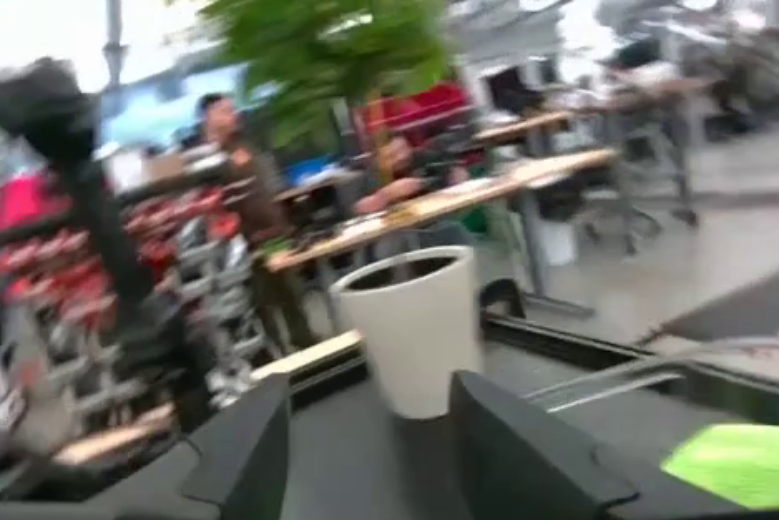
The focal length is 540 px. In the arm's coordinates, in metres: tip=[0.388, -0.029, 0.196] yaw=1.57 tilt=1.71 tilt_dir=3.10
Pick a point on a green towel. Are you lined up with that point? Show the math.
Green towel: pixel (766, 466)
Spot straight below the gripper: below the picture
Gap right in the picture ≈ 0.127 m
Gap up in the picture ≈ 0.074 m
Picture right, in the arm's axes = (cos(yaw), sin(yaw)) = (cos(1.57), sin(1.57)) = (0.001, 1.000)
Picture up, in the arm's axes = (-sin(yaw), cos(yaw)) = (-1.000, 0.001)
Move = gap right × picture right + gap up × picture up = 0.127 × (0.001, 1.000) + 0.074 × (-1.000, 0.001) = (-0.074, 0.127) m
Target = tip + move = (0.388, -0.029) + (-0.074, 0.127) = (0.314, 0.098) m
Distance to move = √((-0.074)² + 0.127²) = 0.147 m
Lined up (within 0.02 m)? 0.147 ≥ 0.02, so no
